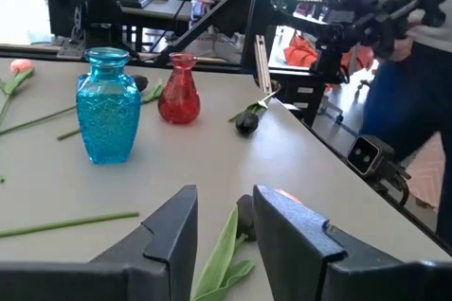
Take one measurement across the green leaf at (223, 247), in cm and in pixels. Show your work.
Actual size ≈ 7.0 cm
Edges: (206, 292), (237, 212)
Size in pixels = √((237 − 206)² + (292 − 212)²) = 86 px
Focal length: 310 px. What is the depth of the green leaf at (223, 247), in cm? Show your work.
Distance = focal length × actual size / size in pixels = 310 × 7.0 / 86 = 25.2 cm
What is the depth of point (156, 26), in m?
1.203
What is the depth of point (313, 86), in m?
0.871
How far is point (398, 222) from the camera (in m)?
0.341
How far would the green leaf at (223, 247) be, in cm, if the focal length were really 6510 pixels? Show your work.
Distance = focal length × actual size / size in pixels = 6510 × 7.0 / 86 = 529.9 cm
